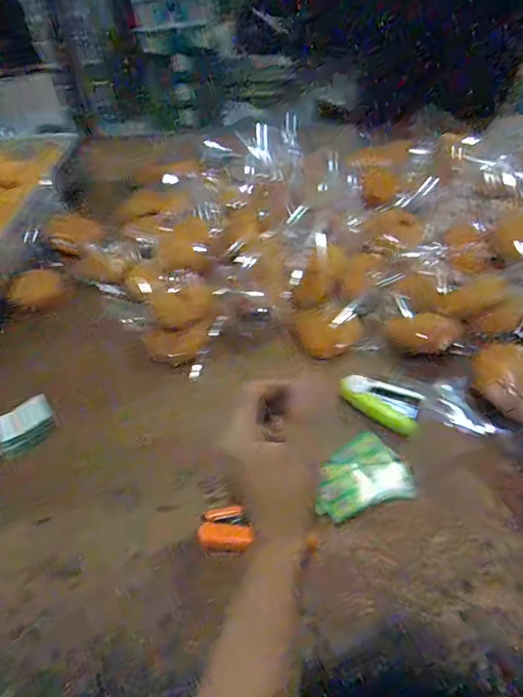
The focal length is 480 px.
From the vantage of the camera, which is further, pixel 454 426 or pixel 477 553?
pixel 454 426

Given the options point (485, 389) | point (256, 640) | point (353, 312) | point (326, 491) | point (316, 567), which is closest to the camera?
point (256, 640)

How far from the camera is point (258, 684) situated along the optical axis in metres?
0.351

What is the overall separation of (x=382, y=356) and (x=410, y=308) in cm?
6.8

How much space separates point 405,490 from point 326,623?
15.2 centimetres

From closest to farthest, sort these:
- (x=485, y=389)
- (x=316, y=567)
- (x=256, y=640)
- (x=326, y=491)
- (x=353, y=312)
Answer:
(x=256, y=640) < (x=316, y=567) < (x=326, y=491) < (x=485, y=389) < (x=353, y=312)

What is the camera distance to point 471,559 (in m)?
0.424

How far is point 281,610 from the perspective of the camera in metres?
0.388

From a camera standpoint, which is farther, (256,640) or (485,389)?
(485,389)

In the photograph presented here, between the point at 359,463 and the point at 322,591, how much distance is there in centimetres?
13.4

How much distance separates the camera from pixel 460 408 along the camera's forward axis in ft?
1.747

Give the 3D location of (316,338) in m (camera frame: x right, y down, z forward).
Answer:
(0.069, -0.013, 0.608)

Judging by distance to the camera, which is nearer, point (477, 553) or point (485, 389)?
point (477, 553)

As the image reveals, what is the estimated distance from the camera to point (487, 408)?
516 mm

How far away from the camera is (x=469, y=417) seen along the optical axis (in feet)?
1.724

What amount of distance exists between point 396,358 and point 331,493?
0.641 ft

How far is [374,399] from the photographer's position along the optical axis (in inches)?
21.58

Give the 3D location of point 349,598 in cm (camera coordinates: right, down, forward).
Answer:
(7.2, 20.4, 40.5)

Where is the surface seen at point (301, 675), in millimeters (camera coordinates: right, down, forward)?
(29, 238, 364)

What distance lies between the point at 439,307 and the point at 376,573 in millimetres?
304

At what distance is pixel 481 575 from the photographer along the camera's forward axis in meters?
0.414

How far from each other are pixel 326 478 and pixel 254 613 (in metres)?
0.140

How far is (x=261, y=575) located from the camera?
401 millimetres
